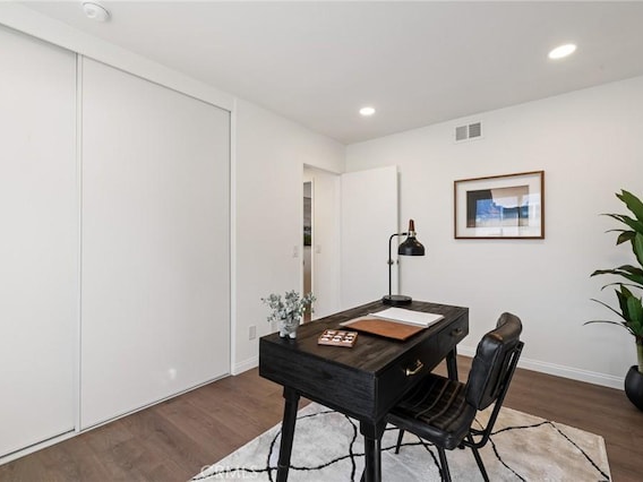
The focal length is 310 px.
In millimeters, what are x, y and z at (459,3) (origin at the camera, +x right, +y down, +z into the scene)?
(762, -1308, 1689)

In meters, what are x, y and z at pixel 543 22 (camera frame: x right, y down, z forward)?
(1.33, -1.30, 1.81)

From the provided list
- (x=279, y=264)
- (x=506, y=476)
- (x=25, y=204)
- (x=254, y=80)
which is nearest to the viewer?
(x=506, y=476)

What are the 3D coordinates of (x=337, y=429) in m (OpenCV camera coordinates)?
(0.11, 1.21, 1.99)

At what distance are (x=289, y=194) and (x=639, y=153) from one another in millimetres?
3046

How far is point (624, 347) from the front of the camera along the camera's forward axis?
2457 millimetres

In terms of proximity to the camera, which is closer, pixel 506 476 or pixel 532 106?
pixel 506 476

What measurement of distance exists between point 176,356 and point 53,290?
37.7 inches

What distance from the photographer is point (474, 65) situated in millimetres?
2284

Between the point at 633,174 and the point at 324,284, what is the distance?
3382mm

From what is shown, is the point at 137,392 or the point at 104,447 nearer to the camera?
the point at 104,447

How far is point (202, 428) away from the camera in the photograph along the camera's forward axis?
2.05 meters

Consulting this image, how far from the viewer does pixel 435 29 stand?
1.91 meters

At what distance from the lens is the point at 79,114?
6.64 ft

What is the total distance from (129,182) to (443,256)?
118 inches

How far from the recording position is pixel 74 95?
201cm

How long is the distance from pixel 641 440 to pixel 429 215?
2363 millimetres

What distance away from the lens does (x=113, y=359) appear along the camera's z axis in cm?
215

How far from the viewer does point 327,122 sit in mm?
3468

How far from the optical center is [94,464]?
5.68ft

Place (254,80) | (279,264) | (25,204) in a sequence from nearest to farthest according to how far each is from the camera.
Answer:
(25,204) < (254,80) < (279,264)

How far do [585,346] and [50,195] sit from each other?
416cm

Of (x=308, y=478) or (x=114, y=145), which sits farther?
(x=114, y=145)
